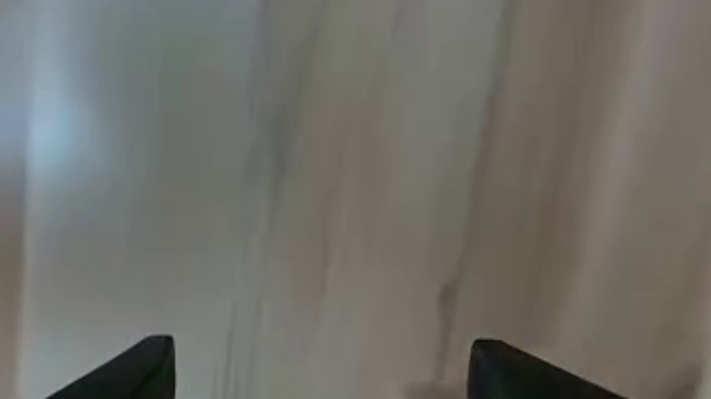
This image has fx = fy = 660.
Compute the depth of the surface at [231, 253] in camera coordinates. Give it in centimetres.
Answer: 14.5 centimetres
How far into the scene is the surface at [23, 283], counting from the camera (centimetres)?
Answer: 13.1 centimetres
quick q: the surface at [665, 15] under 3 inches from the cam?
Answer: no
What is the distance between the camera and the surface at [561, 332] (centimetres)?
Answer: 17.5 centimetres
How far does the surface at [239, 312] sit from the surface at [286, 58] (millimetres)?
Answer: 57 millimetres
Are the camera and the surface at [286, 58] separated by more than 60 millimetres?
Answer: yes
